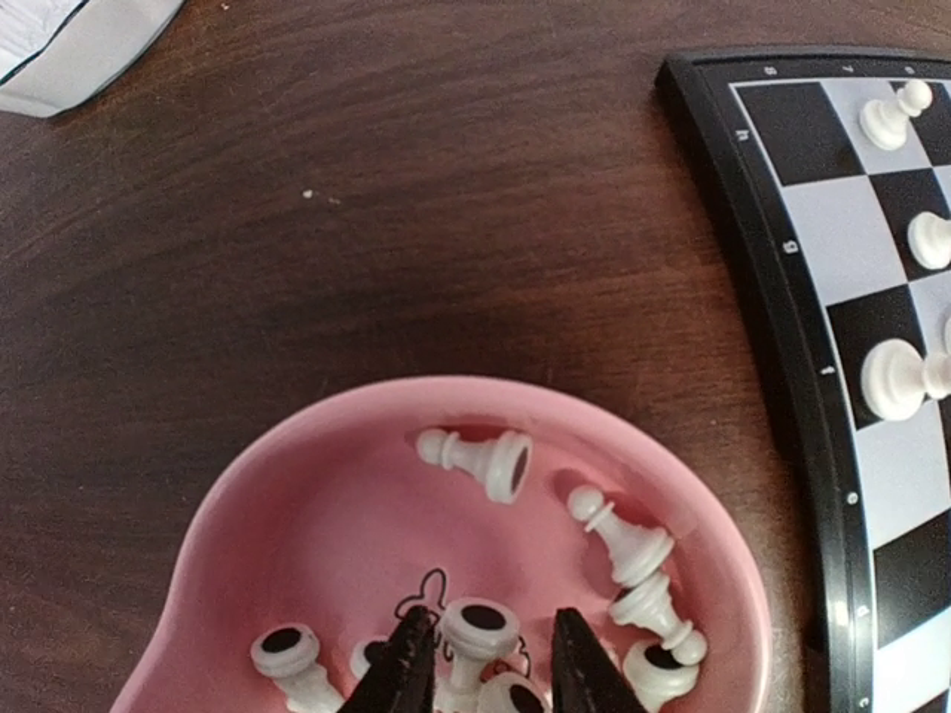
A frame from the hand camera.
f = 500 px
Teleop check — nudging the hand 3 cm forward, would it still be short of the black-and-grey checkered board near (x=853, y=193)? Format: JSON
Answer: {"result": true}
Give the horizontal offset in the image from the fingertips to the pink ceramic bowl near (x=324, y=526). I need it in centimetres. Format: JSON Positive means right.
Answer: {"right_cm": -4.2}
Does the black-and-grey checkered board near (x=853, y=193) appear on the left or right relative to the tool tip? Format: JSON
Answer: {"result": "right"}
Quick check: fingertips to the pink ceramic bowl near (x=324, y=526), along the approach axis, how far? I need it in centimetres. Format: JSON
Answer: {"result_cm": 2.5}
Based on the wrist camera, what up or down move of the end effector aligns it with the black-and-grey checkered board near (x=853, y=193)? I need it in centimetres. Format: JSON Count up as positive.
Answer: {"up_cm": 8.7}
